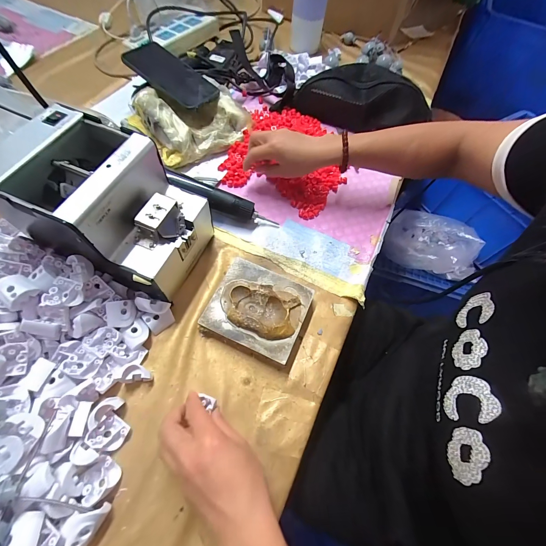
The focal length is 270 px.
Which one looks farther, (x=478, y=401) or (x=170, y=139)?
(x=170, y=139)

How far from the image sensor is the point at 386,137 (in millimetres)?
379

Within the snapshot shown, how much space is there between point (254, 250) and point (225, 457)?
0.254 meters

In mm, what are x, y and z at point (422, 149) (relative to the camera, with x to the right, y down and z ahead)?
(201, -166, 361)

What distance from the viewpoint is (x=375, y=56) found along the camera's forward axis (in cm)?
69.1

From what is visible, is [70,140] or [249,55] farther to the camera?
[249,55]

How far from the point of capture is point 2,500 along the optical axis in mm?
211

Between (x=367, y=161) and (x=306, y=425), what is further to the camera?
(x=367, y=161)

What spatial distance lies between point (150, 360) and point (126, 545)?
16.5cm

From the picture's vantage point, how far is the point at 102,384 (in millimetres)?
296

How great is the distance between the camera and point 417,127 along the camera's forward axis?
1.229 feet

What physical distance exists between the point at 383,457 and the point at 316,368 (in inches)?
5.05

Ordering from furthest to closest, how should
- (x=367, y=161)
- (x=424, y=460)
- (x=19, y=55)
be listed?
(x=19, y=55)
(x=367, y=161)
(x=424, y=460)

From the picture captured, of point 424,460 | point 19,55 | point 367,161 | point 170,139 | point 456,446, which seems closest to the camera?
point 456,446

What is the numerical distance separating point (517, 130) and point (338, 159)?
192 mm

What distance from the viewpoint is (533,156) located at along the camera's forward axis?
272mm

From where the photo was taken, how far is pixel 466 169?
0.356 metres

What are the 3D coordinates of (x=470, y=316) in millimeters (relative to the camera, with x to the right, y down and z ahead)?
(169, 37, 230)

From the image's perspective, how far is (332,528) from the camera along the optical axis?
1.106 ft

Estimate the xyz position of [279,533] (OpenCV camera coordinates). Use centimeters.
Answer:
(0.5, 19.9, 20.5)

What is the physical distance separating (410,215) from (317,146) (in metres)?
0.658

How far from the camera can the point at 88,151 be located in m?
0.326

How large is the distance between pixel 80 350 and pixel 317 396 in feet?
0.897
